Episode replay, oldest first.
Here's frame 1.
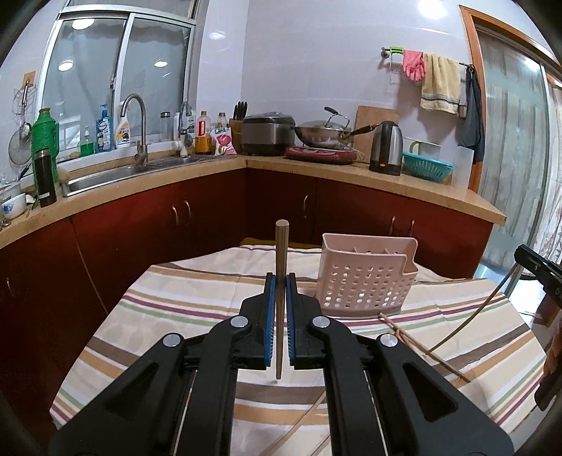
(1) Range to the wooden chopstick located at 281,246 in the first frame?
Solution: 113 millimeters
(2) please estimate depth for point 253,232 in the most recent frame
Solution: 1126 millimeters
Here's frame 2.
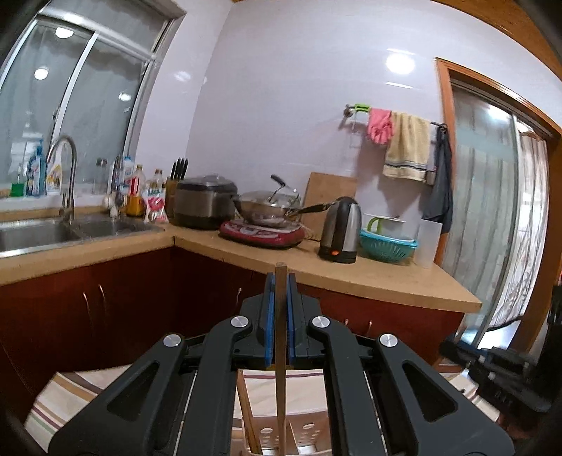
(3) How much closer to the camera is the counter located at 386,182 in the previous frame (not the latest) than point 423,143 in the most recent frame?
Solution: 192 millimeters
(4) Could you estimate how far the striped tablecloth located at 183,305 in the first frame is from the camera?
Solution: 377 millimeters
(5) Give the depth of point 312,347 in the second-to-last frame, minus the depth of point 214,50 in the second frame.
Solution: -1275 millimeters
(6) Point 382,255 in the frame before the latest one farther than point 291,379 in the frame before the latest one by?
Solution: 52 millimeters
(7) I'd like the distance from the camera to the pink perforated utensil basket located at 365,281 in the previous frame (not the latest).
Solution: 332 millimeters
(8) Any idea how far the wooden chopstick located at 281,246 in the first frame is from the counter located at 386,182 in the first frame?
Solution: 704 millimeters
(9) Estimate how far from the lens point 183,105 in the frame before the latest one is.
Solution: 1026 millimeters
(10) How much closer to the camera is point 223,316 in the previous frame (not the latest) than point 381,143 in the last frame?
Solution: 559 millimeters
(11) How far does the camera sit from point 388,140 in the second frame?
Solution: 934 millimeters
